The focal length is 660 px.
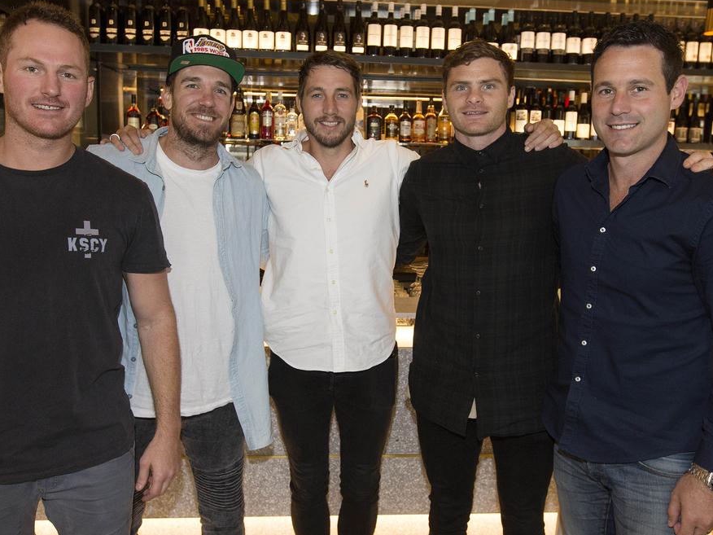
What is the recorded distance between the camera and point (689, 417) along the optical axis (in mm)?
1331

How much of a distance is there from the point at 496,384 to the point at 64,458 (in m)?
1.01

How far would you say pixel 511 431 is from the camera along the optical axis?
169cm

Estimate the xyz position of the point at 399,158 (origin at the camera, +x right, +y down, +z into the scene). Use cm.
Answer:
(13, -33, 199)

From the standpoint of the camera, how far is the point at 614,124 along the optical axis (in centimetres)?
135

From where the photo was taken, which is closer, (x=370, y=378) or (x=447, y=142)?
(x=370, y=378)

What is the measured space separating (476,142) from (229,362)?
881 millimetres

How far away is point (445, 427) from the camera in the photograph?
177 centimetres

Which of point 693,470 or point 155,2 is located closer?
point 693,470

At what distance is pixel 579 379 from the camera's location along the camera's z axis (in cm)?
142

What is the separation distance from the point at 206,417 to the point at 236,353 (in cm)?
18

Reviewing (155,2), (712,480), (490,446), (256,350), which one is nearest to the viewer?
(712,480)

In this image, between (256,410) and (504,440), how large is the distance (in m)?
0.67

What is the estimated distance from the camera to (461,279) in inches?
67.7

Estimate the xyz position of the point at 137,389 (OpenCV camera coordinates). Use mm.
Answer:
(-564, 314, 1693)

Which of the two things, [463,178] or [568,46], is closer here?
[463,178]

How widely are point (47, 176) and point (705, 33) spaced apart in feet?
10.8

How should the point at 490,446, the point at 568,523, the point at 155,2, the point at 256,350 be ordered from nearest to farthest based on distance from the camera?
the point at 568,523
the point at 256,350
the point at 490,446
the point at 155,2

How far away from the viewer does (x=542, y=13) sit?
4196mm

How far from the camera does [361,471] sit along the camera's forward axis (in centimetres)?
193

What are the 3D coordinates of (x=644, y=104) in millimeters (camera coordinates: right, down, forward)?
(567, -322, 1325)

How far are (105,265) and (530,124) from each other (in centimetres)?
118

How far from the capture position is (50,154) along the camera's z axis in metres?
1.29
